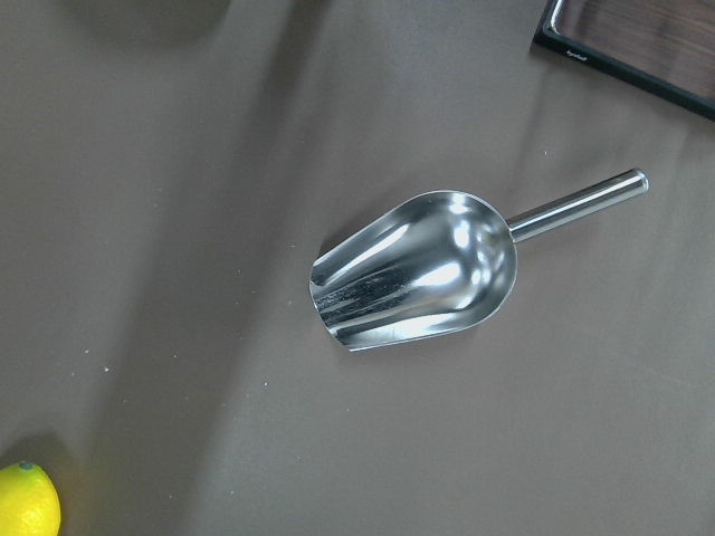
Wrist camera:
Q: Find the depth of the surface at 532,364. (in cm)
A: 39.8cm
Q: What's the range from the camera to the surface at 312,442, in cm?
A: 39.2cm
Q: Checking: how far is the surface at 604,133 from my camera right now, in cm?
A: 39.4cm
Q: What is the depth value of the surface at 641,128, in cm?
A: 39.6cm
